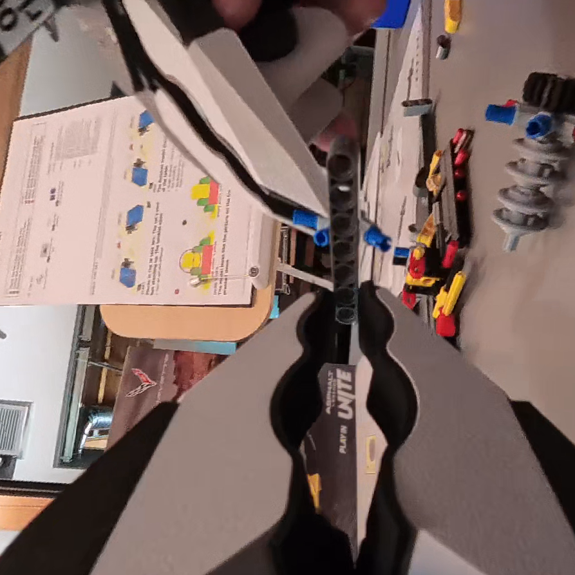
From where the picture was taken, the surface at (366, 13) is about 228 millimetres away.
The range from the camera to the surface at (199, 13) is 170 millimetres.
The distance from the camera to the surface at (237, 154) is 180 millimetres.
The camera sees the surface at (22, 466) at a depth of 3875 millimetres.
The surface at (569, 355) lies at roughly 144 millimetres from the camera.
The depth at the surface at (557, 216) is 166 millimetres.
The camera sees the surface at (349, 207) at a depth of 128 millimetres.
